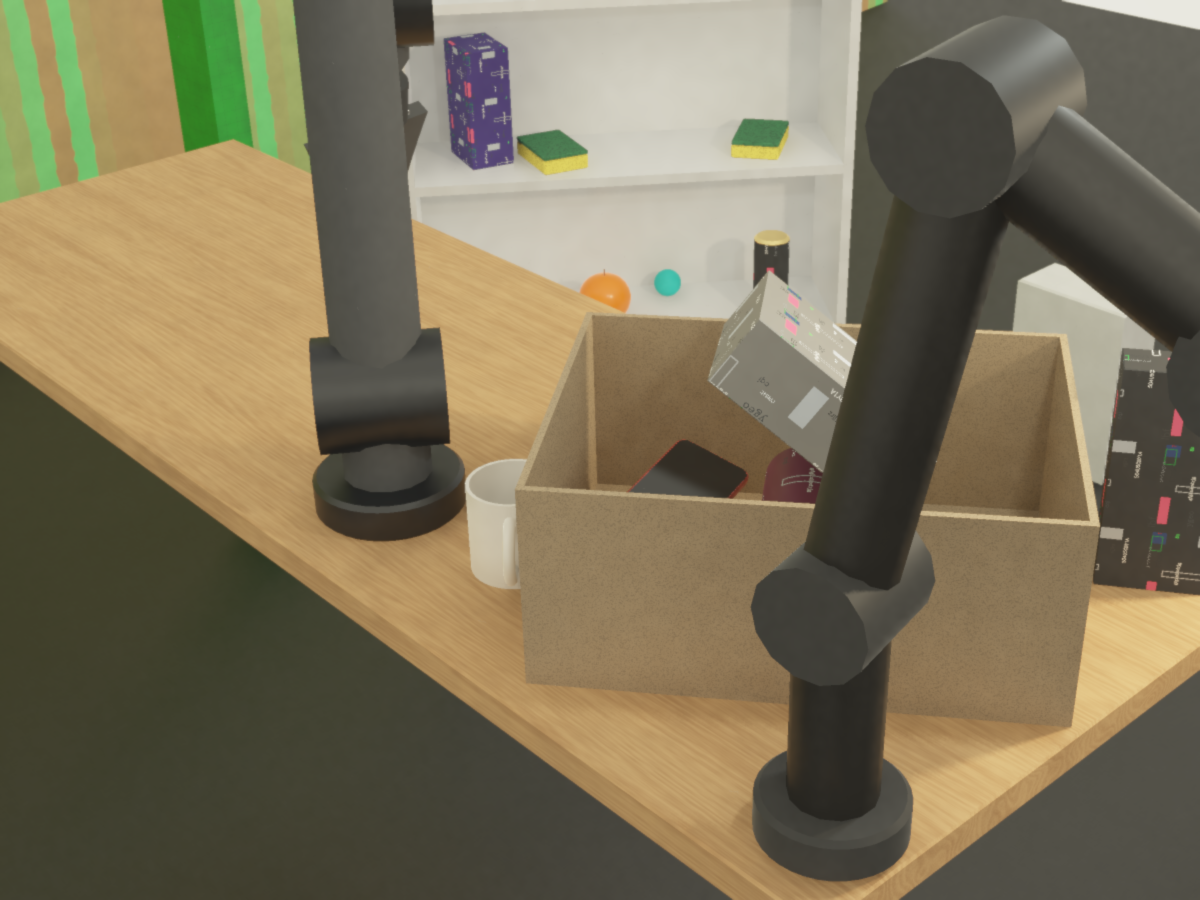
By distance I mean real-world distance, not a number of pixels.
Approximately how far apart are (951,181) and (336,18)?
642 millimetres

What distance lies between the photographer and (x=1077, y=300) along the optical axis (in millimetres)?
3038

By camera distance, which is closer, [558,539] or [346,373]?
[558,539]

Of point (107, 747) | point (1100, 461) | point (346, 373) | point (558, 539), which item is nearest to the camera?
point (558, 539)

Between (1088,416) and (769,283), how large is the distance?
195.0 centimetres

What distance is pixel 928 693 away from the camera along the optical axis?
1223mm

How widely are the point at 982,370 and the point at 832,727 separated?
1.534 ft

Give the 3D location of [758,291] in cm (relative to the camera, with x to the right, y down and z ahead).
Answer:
(12.3, -12.3, 131.6)

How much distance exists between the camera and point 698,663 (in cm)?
124.3

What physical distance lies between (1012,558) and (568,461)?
0.381 metres

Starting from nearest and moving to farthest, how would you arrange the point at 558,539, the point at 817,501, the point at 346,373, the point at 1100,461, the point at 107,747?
the point at 817,501
the point at 558,539
the point at 346,373
the point at 107,747
the point at 1100,461

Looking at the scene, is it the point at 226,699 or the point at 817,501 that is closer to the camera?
the point at 817,501

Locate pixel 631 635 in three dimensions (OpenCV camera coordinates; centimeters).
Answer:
(2.3, 13.6, 124.1)

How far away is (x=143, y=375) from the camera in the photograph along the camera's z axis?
5.738 feet

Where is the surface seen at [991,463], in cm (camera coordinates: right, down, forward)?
(33.6, 1.2, 145.4)

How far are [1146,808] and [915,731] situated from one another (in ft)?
4.309

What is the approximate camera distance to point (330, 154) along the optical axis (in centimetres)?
134.9

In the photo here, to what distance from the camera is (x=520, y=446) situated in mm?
1598

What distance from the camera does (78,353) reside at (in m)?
1.799

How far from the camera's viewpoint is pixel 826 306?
2.614 metres

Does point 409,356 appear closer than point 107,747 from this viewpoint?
Yes

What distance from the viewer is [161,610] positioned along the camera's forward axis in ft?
9.398

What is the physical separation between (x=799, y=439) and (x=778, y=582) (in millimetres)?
201
